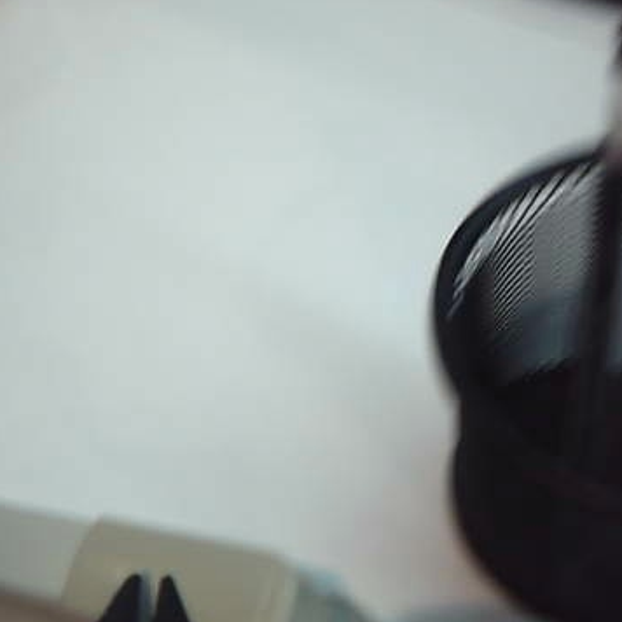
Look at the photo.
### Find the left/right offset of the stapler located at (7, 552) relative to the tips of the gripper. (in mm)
57mm left

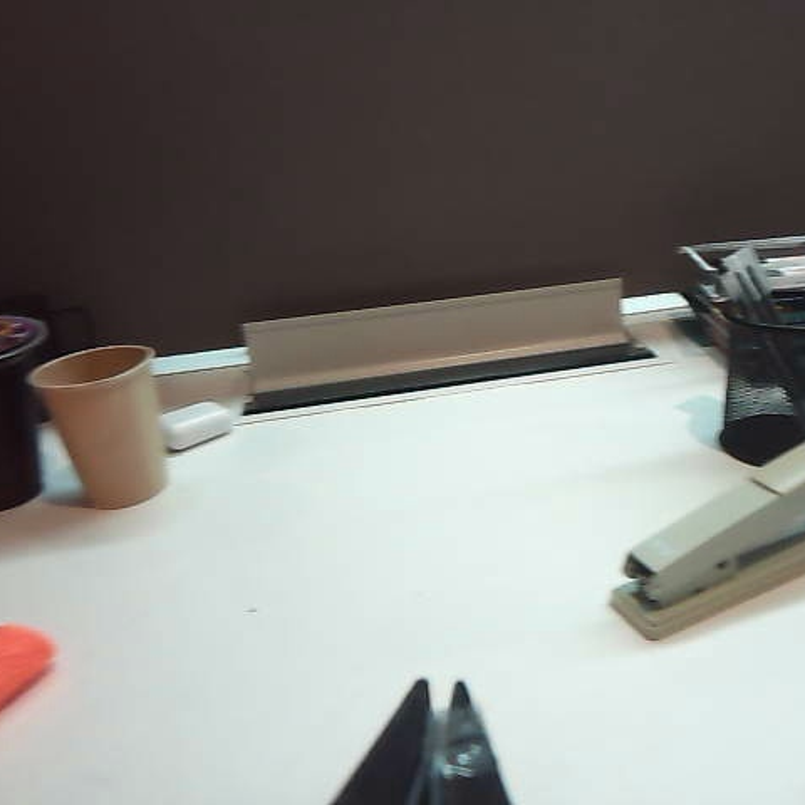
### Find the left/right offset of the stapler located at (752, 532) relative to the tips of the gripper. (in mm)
127mm right

